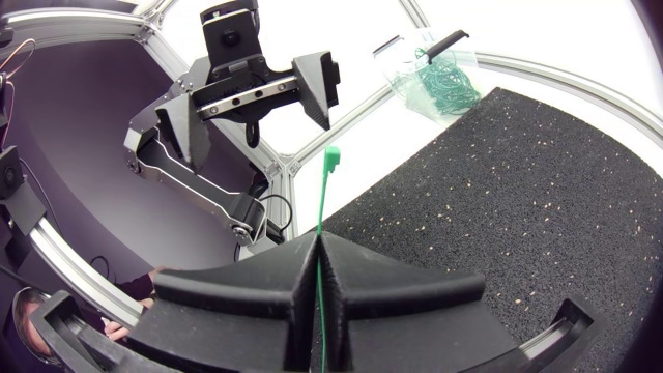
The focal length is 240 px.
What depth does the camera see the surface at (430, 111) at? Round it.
47 cm or so.
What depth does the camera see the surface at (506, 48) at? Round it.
40 cm or so.
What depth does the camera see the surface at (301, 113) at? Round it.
78 cm or so.
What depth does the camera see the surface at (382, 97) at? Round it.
76 cm or so.
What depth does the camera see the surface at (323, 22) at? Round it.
65 cm or so.
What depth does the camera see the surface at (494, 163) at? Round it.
30 cm or so.
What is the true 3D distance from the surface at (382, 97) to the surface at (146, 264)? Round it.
They're about 150 cm apart.
